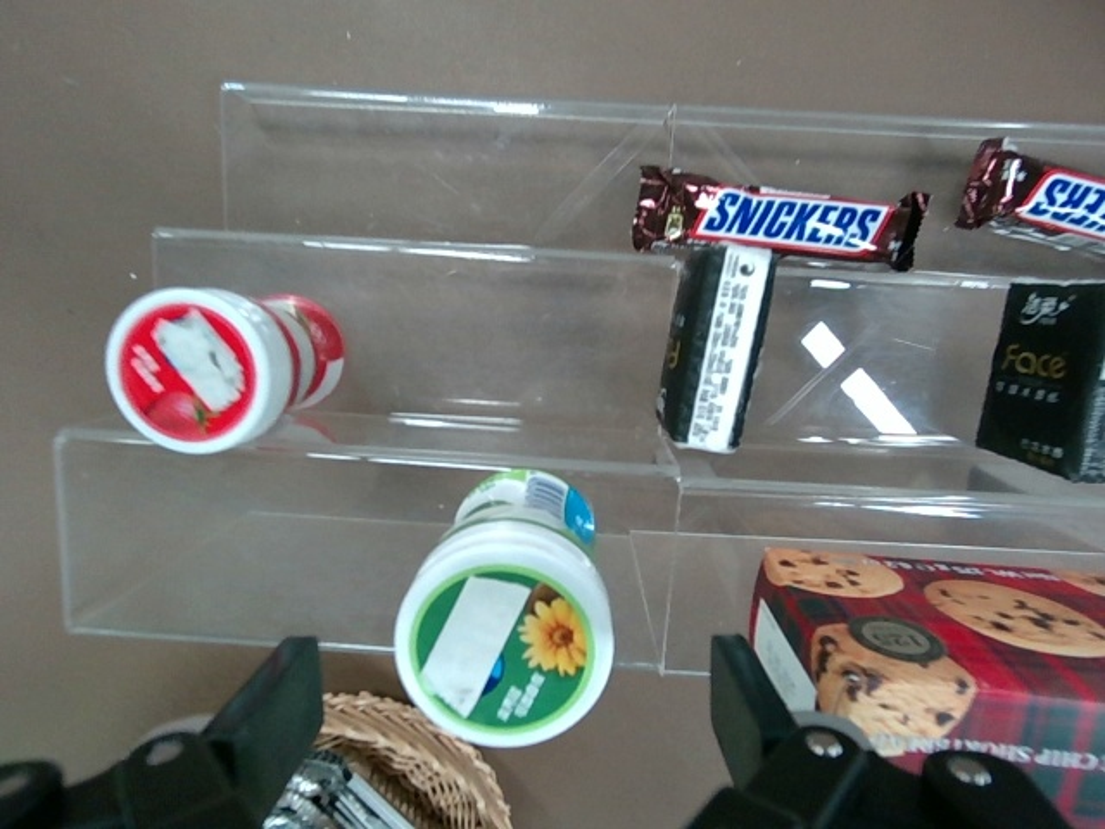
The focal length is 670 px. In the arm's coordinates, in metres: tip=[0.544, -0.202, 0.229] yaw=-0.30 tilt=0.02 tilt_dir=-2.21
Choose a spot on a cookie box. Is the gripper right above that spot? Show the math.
Cookie box: pixel (960, 657)
Spot straight below the gripper: (521, 629)
Offset right in the picture: about 0.116 m
Offset up in the picture: about -0.016 m
Picture right, in the arm's axes = (cos(yaw), sin(yaw)) = (cos(-0.30), sin(-0.30)) = (0.955, -0.296)
Picture up, in the arm's axes = (-sin(yaw), cos(yaw)) = (0.296, 0.955)
Move = offset right * picture right + offset up * picture up = 0.116 * (0.955, -0.296) + (-0.016) * (0.296, 0.955) = (0.106, -0.050) m
New position = tip + move = (0.544, -0.202) + (0.106, -0.050) = (0.650, -0.252) m
Length of the move = sqrt(0.106^2 + (-0.050)^2) = 0.117 m
Lined up (within 0.02 m)? 0.117 >= 0.02, so no
